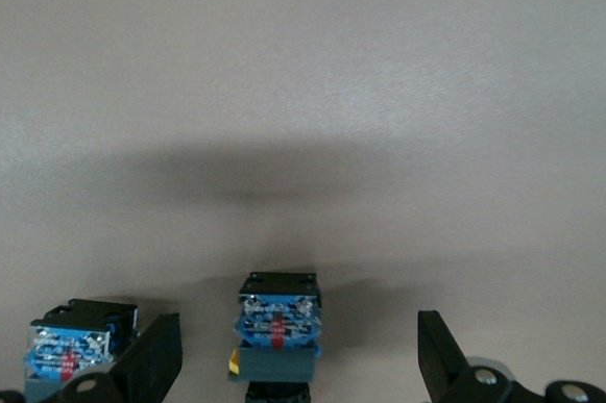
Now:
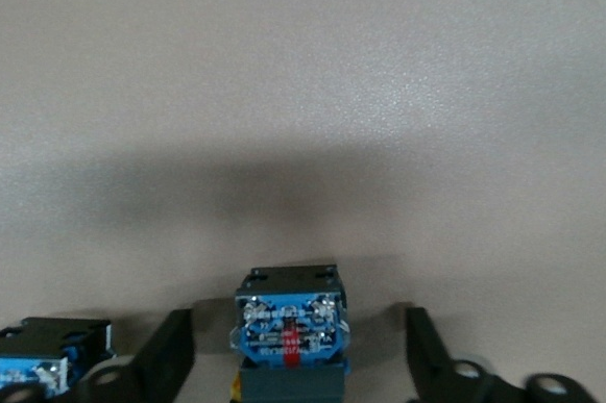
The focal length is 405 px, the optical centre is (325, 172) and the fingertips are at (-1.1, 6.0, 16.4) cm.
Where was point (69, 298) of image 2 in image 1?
[106, 285]
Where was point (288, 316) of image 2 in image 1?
[277, 311]
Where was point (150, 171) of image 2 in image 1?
[167, 168]
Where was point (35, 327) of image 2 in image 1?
[81, 307]
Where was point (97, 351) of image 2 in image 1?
[128, 328]
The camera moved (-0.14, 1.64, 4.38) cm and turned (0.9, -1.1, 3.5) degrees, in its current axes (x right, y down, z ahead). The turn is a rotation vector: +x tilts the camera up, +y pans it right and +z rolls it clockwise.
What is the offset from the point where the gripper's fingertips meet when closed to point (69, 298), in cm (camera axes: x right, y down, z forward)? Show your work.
Match in image 1: (106, 285)
Lens distortion: small
With the camera's turn undone = (106, 285) rotated by (-0.9, 1.1, -3.5) degrees = (122, 304)
Disparity in x = 122 − 69 = 53 px
Pixels from centre = 122 − 325 = -203 px
Depth = (focal length × move right − pixels from centre × move ahead) / disparity = (405 × (-0.14) − (-203) × 4.38) / 53 = (-56.7 − (-889.14)) / 53 = 832.44 / 53 = 15.7 cm
Right of the camera ≈ -10.1 cm
Down from the camera ≈ 5.0 cm
Offset = (right, down, depth) − fingertips = (-10.1, 5.0, 15.7) − (-1.1, 6.0, 16.4) = (-9.0, -1.0, -0.7) cm
Would the fingertips close on that exact spot? no
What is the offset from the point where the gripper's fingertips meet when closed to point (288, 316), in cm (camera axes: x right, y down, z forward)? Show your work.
Match in image 1: (277, 311)
Lens distortion: small
With the camera's turn undone = (277, 311) rotated by (-0.9, 1.1, -3.5) degrees = (293, 320)
Disparity in x = 293 − 288 = 5 px, too small to triangulate
Depth by eye ≈ 12.9 cm
Right of the camera = (x − centre x) × depth / focal length = (288 − 325) × 12.9 / 405 = -1.2 cm
Down from the camera = (y − centre y) × depth / focal length = (316 − 172) × 12.9 / 405 = 4.6 cm
Offset = (right, down, depth) − fingertips = (-1.2, 4.6, 12.9) − (-1.1, 6.0, 16.4) = (-0.1, -1.4, -3.5) cm
Would the fingertips close on that exact spot? maybe
